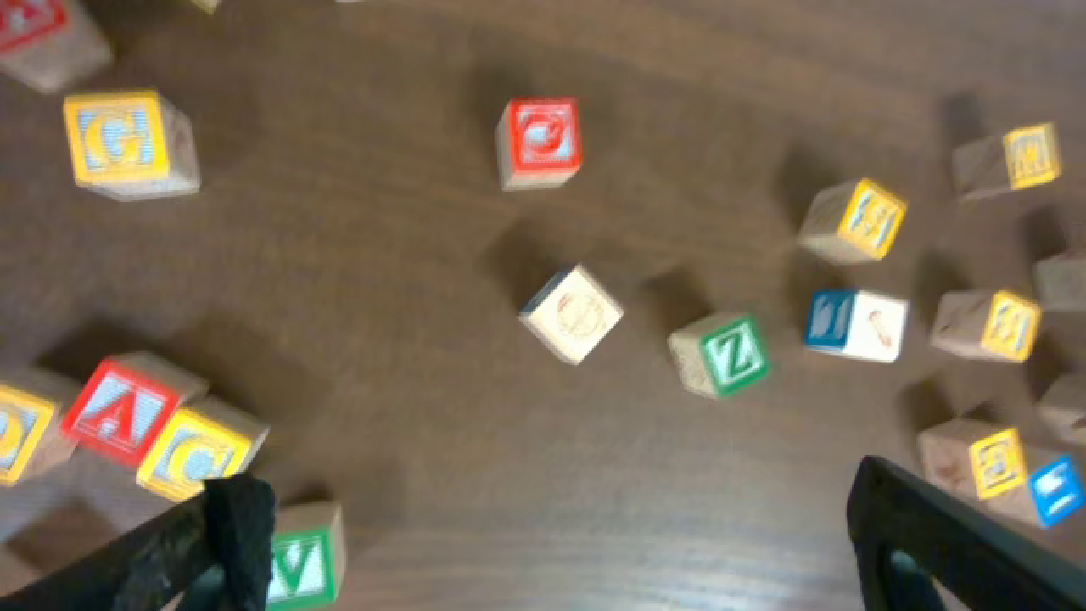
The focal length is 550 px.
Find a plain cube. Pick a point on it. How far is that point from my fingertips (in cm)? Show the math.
Where the fingertips would meet: at (538, 502), depth ≈ 9.5 cm
Plain cube: at (570, 314), depth ≈ 23.9 cm
Forward = object depth − fingertip depth = 23.9 − 9.5 = 14.4 cm
Right of the fingertips ≈ 1.2 cm
Down from the fingertips ≈ -3.0 cm
Straight-line distance = √(forward² + right² + down²) = √(14.4² + 1.2² + (-3.0)²) = 14.8 cm
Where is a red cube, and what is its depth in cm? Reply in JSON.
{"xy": [542, 140], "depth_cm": 23.8}
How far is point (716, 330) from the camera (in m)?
0.257
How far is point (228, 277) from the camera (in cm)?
23.7
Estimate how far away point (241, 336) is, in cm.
23.8
